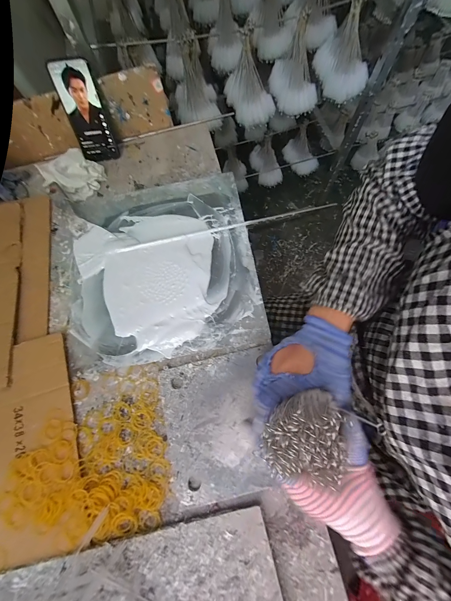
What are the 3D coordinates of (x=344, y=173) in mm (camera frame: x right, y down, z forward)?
(617, -659, 1283)

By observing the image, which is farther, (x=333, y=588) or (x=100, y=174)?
(x=100, y=174)

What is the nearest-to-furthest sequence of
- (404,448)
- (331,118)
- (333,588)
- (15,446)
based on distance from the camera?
(404,448) < (333,588) < (15,446) < (331,118)

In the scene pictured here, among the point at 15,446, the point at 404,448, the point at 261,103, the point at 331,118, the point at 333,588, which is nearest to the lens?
the point at 404,448

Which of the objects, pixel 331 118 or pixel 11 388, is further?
pixel 331 118

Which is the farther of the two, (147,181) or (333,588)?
(147,181)

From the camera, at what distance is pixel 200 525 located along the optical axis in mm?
335

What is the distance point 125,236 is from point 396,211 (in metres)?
0.436

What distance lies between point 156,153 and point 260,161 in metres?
0.696

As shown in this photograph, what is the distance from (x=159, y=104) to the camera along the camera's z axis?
50.9 cm

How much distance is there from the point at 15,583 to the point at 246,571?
30.0 centimetres

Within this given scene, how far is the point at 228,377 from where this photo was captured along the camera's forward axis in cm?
39.6

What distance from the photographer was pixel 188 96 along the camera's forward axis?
665mm

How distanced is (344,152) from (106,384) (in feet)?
3.443

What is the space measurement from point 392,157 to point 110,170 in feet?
1.690

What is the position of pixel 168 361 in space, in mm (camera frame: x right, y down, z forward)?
(-94, 102, 412)

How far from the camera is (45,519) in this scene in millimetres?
342

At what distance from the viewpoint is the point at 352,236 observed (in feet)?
1.084

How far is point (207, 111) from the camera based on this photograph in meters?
0.682

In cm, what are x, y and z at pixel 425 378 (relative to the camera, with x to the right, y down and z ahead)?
(17.8, 7.0, 22.1)

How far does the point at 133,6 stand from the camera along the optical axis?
0.793 metres

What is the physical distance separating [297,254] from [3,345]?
3.634 feet

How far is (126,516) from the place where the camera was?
345 millimetres
